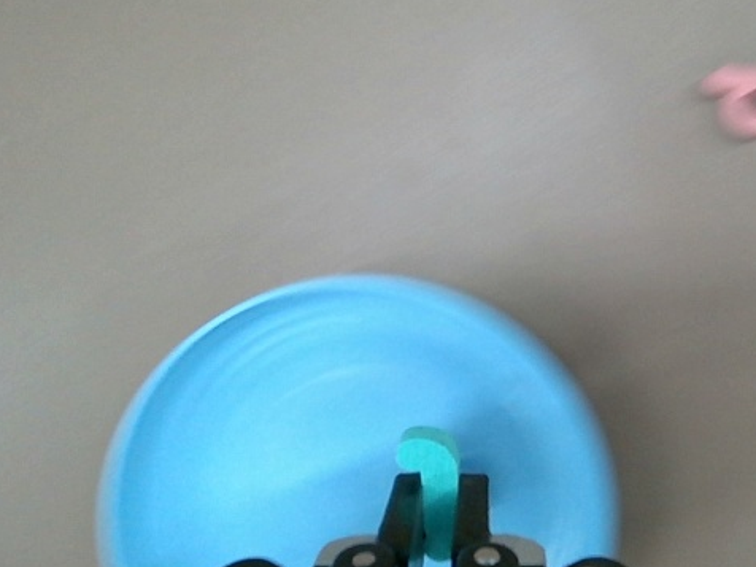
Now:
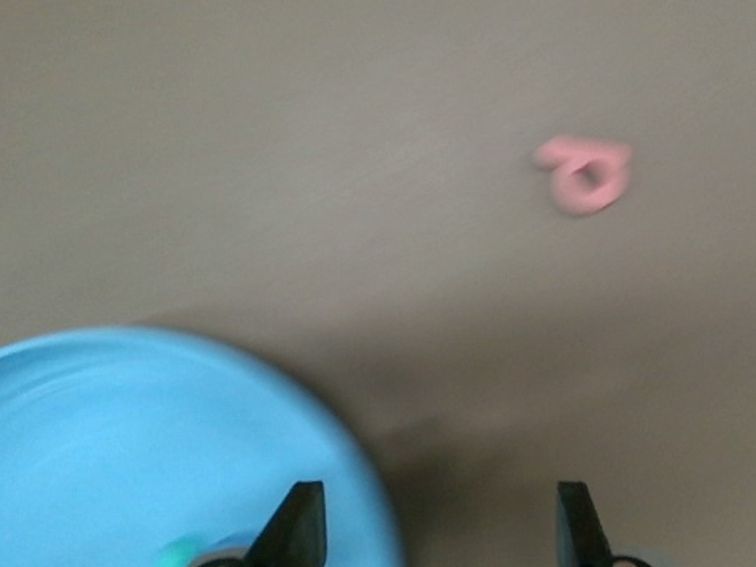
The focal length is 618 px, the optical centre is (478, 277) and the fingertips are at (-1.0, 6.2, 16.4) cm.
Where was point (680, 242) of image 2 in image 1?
out of view
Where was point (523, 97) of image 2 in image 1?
[687, 30]
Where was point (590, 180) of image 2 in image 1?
out of view
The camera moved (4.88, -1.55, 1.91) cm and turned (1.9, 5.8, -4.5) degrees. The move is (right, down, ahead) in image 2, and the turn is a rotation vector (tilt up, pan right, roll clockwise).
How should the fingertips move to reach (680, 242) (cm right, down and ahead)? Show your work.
Same point in image 1: out of view, so can't triangulate
Depth ~ 24.8 cm
Right of the camera = (x - centre x) * depth / focal length = (680 - 478) * 24.8 / 618 = 8.1 cm
Down from the camera = (y - centre y) * depth / focal length = (242 - 277) * 24.8 / 618 = -1.4 cm
From the fingertips = (right, down, depth) - fingertips = (8.1, -1.4, 24.8) - (-1.0, 6.2, 16.4) = (9.1, -7.6, 8.4) cm
Between the fingers? no
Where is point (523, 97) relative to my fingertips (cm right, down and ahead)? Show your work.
Same point in image 1: (687, 30)
Lens distortion: small
Corrected for the turn = (687, 30) rotated by (-1.9, -5.8, 4.5) degrees = (634, 74)
Parallax in x = 634 - 523 = 111 px
Pixels from centre = 634 - 478 = 156 px
Depth = (focal length * move right - pixels from centre * move ahead) / parallax = (618 * 4.88 - 156 * 1.91) / 111 = (3015.84 - 297.96) / 111 = 2717.88 / 111 = 24.5 cm
Right of the camera = (x - centre x) * depth / focal length = (523 - 478) * 24.5 / 618 = 1.8 cm
Down from the camera = (y - centre y) * depth / focal length = (97 - 277) * 24.5 / 618 = -7.1 cm
From the fingertips = (right, down, depth) - fingertips = (1.8, -7.1, 24.5) - (-1.0, 6.2, 16.4) = (2.8, -13.3, 8.1) cm
Between the fingers? no
